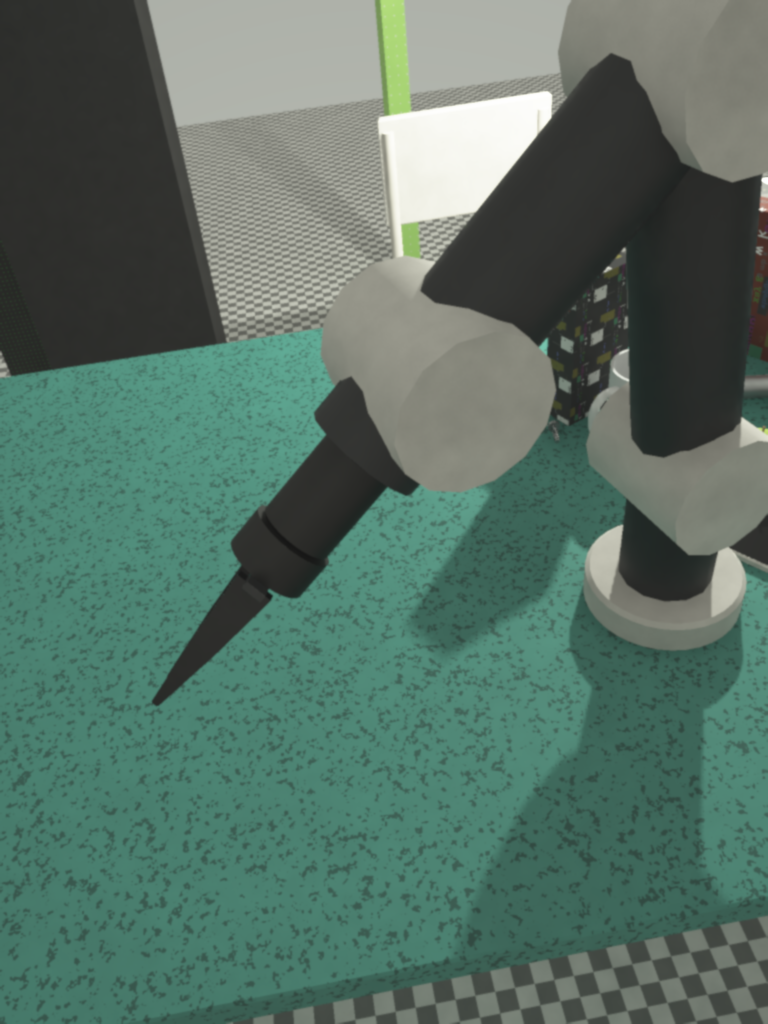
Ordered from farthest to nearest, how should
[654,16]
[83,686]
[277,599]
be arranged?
[277,599]
[83,686]
[654,16]

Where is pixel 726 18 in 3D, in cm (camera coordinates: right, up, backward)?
(17.0, 24.5, -43.3)

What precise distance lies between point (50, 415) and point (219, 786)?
25.46 inches

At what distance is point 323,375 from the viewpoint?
1176 mm

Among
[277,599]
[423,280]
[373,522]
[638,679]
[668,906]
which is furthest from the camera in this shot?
[373,522]

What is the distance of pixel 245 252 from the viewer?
3.58m

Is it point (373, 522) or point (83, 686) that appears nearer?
point (83, 686)

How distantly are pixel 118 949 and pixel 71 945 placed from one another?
36 mm

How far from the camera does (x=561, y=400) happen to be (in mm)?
1031

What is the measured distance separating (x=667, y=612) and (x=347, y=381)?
38.7cm

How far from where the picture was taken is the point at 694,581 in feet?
2.50

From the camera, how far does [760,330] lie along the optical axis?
3.576 feet

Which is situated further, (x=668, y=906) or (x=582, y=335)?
(x=582, y=335)

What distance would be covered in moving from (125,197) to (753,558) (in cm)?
144.0

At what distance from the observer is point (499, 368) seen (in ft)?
1.66

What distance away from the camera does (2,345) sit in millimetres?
2317

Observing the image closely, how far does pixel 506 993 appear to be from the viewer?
1384 millimetres

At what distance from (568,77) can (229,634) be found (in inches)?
16.24

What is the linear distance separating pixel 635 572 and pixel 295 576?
348mm

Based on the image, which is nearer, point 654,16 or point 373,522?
point 654,16

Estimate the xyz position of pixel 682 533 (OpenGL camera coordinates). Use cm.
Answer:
(23.2, -1.7, -67.9)

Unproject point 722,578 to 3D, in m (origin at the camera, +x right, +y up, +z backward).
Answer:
(0.306, -0.060, -0.790)

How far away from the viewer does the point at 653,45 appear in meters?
0.46
